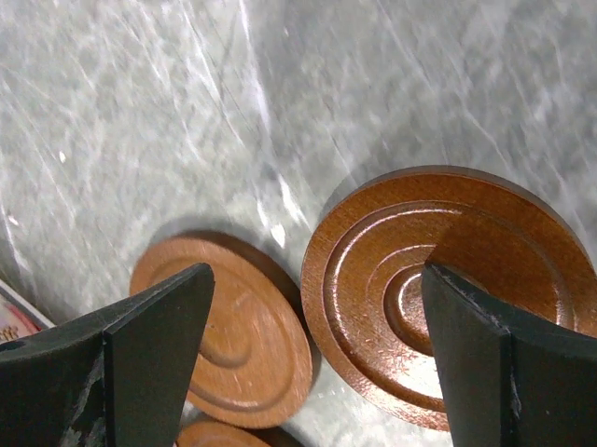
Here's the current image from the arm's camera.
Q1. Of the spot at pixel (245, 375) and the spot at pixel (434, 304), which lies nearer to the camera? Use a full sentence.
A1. Of the two, the spot at pixel (245, 375) and the spot at pixel (434, 304), the one nearest the camera is the spot at pixel (434, 304).

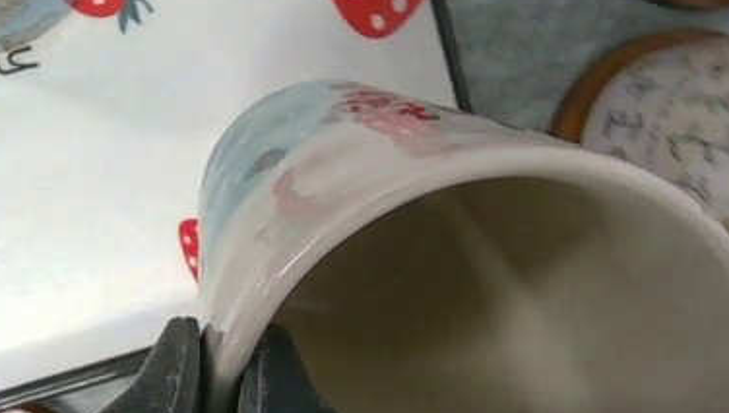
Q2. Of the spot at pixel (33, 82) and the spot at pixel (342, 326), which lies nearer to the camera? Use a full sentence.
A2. Of the two, the spot at pixel (33, 82) and the spot at pixel (342, 326), the one nearest the camera is the spot at pixel (342, 326).

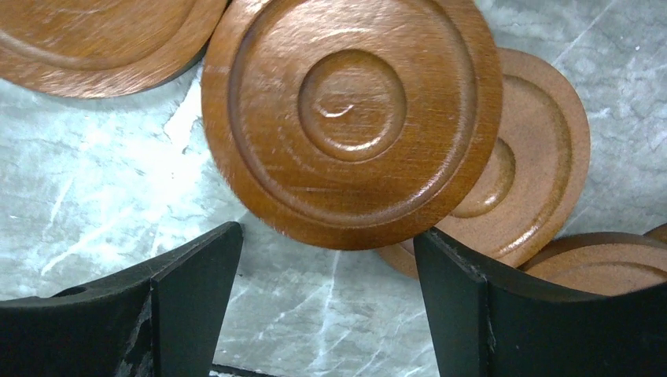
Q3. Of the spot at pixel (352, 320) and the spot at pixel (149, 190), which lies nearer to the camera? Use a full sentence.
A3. Of the two, the spot at pixel (352, 320) and the spot at pixel (149, 190), the one nearest the camera is the spot at pixel (149, 190).

